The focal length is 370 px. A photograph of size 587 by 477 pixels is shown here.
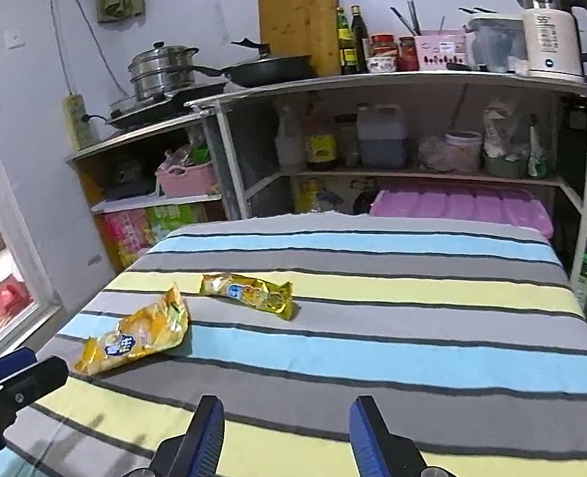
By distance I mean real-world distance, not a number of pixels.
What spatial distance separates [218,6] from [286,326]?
1.507 metres

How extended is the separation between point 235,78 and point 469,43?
0.717m

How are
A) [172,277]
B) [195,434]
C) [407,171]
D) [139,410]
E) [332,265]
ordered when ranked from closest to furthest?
[195,434] < [139,410] < [332,265] < [172,277] < [407,171]

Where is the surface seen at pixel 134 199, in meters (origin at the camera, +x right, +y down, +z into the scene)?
(-0.616, -0.175, 1.373)

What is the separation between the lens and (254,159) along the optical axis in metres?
1.260

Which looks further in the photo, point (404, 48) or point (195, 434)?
point (404, 48)

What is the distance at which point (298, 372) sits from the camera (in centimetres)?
28.6

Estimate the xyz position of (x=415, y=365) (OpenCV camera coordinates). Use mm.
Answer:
(96, 96, 268)

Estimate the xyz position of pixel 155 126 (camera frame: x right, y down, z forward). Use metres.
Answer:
(-0.428, -0.372, 1.102)

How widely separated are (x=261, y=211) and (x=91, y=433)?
108.3 centimetres

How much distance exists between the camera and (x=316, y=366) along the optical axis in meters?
0.288

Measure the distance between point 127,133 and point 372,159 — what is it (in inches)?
33.26

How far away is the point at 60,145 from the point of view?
1256mm

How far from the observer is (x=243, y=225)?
59.0cm

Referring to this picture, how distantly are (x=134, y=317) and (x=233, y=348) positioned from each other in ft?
0.469

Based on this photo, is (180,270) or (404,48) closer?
(180,270)

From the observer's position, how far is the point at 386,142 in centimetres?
119.7

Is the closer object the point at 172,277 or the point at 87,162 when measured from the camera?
the point at 172,277

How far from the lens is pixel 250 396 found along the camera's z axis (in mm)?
269

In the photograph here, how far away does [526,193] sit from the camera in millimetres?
1076

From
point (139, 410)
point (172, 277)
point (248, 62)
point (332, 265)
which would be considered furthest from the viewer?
point (248, 62)

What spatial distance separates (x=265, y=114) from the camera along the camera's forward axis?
134.7 centimetres

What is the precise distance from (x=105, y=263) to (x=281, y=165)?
0.882m
